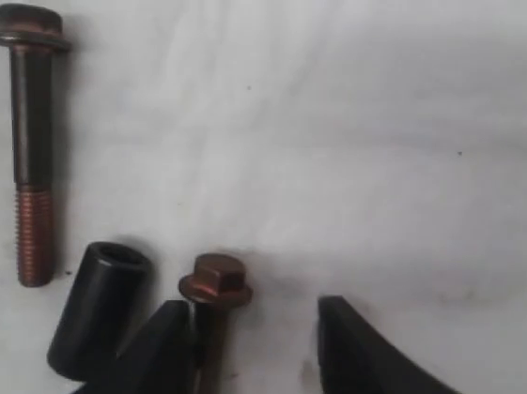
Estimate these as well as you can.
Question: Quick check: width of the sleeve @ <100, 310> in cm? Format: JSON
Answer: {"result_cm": 1.7}

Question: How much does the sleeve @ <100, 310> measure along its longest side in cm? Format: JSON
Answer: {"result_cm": 3.7}

